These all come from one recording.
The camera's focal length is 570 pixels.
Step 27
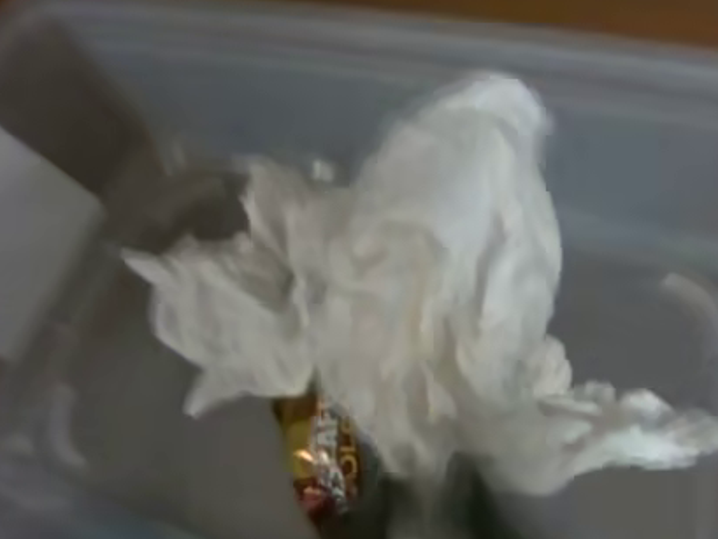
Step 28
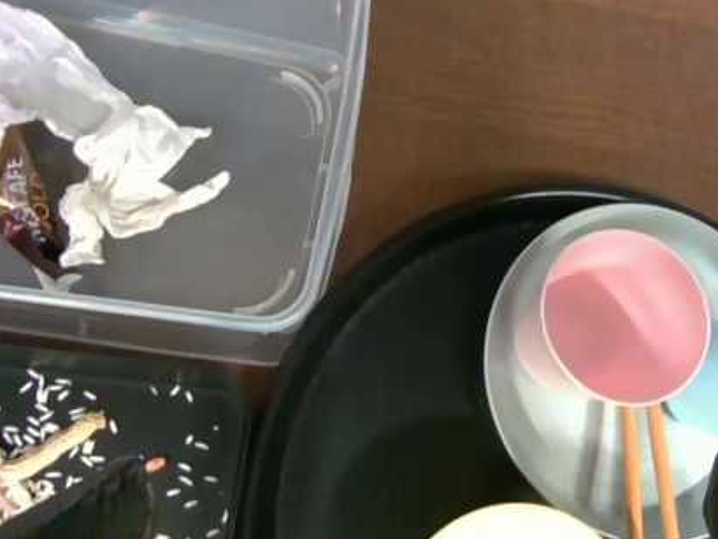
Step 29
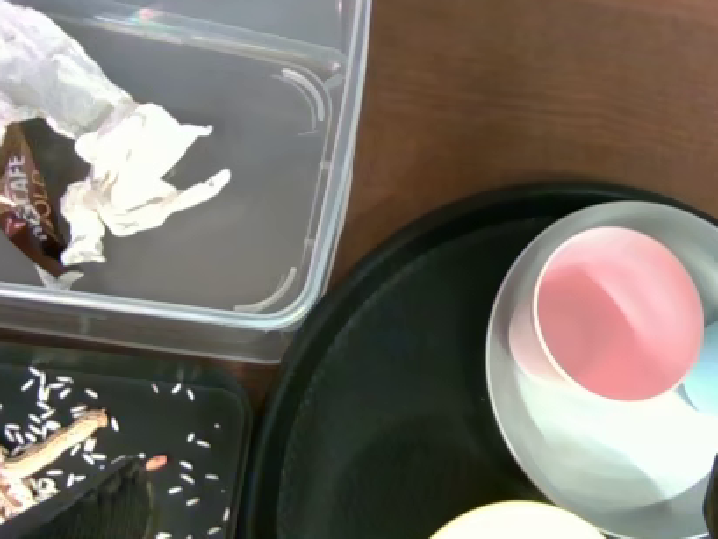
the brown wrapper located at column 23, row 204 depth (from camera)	11.6 in
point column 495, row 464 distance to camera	11.8 in
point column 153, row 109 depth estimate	12.2 in
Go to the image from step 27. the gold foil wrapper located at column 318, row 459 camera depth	8.0 in
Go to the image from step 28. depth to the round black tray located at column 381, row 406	12.1 in
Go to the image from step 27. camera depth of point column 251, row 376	8.9 in
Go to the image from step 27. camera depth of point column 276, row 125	10.6 in
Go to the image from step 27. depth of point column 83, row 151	11.0 in
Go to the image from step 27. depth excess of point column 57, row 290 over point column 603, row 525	3.4 in
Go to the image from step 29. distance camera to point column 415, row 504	11.6 in
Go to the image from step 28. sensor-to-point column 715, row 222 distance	12.7 in
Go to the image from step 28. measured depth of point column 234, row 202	13.1 in
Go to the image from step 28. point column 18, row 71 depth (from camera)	12.2 in
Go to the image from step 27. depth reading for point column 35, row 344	10.8 in
